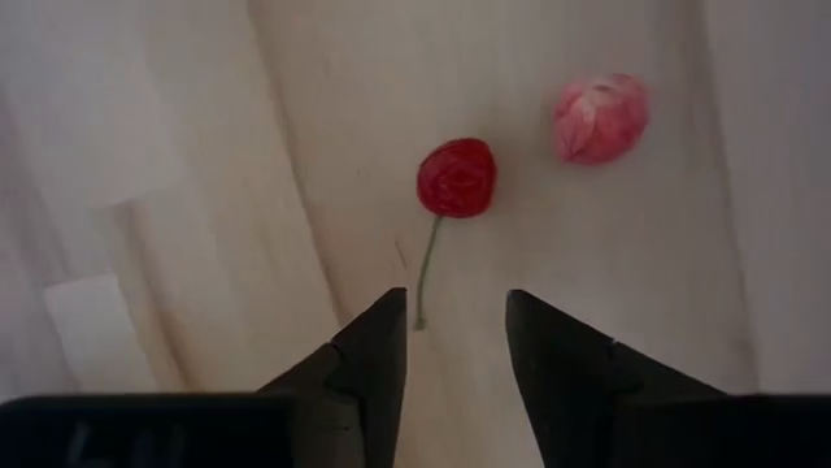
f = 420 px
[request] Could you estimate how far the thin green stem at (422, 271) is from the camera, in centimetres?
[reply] ~15.2 centimetres
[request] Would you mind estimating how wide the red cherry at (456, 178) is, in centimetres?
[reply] ~2.5 centimetres
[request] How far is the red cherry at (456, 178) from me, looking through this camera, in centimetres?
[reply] ~12.9 centimetres
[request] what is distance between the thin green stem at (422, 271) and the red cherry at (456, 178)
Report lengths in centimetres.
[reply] ~3.9 centimetres
